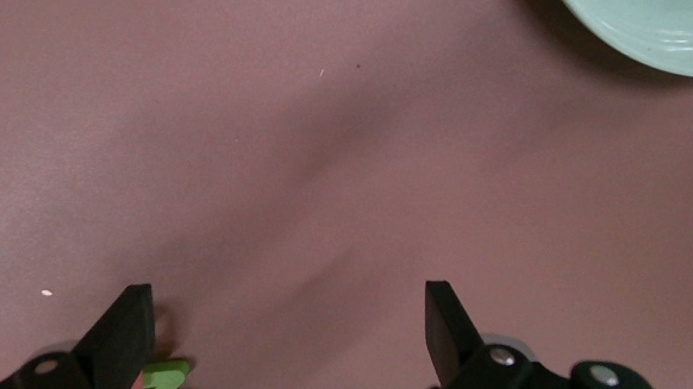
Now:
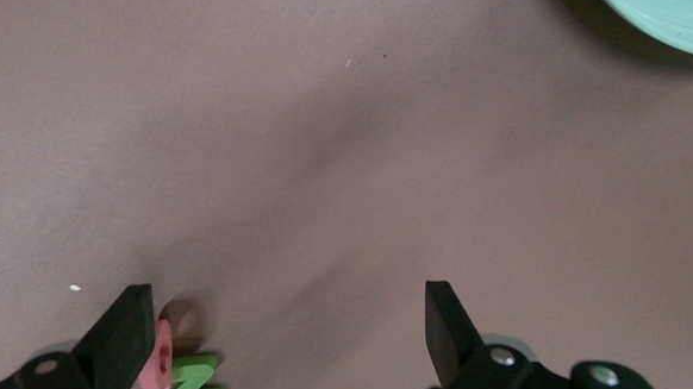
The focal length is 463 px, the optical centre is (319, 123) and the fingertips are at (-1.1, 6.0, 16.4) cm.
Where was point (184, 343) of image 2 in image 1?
[157, 349]
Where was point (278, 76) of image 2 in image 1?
[251, 85]
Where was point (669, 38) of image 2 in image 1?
[637, 55]
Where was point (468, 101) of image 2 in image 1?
[442, 112]
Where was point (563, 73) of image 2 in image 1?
[537, 85]
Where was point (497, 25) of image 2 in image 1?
[470, 37]
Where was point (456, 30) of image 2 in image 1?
[430, 41]
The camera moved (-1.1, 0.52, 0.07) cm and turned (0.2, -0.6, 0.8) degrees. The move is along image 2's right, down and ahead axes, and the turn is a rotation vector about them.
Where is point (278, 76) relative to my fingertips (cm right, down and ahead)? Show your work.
Same point in image 1: (251, 85)
Lens distortion: small
Without the rotation = (251, 85) rotated by (-0.2, 0.6, -0.8) degrees = (255, 88)
Disparity in x = 255 − 278 = -23 px
Pixels from centre = 255 − 319 = -64 px
Depth = (focal length × move right − pixels from centre × move ahead) ÷ disparity = (463 × (-1.1) − (-64) × 0.07) ÷ (-23) = (-509.3 − (-4.48)) ÷ (-23) = -504.82 ÷ (-23) = 21.9 cm
Right of the camera = (x − centre x) × depth ÷ focal length = (278 − 319) × 21.9 ÷ 463 = -1.9 cm
Down from the camera = (y − centre y) × depth ÷ focal length = (76 − 123) × 21.9 ÷ 463 = -2.2 cm
Offset = (right, down, depth) − fingertips = (-1.9, -2.2, 21.9) − (-1.1, 6.0, 16.4) = (-0.8, -8.2, 5.5) cm
Between the fingers? no
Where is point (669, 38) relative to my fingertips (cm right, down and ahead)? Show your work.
Same point in image 1: (637, 55)
Lens distortion: small
Without the rotation = (637, 55) rotated by (-0.2, 0.6, -0.8) degrees = (643, 52)
Disparity in x = 643 − 669 = -26 px
Pixels from centre = 643 − 319 = 324 px
Depth = (focal length × move right − pixels from centre × move ahead) ÷ disparity = (463 × (-1.1) − 324 × 0.07) ÷ (-26) = (-509.3 − 22.68) ÷ (-26) = -531.98 ÷ (-26) = 20.5 cm
Right of the camera ≈ 15.7 cm
Down from the camera ≈ -3.8 cm
Offset = (right, down, depth) − fingertips = (15.7, -3.8, 20.5) − (-1.1, 6.0, 16.4) = (16.8, -9.8, 4.1) cm
Between the fingers? no
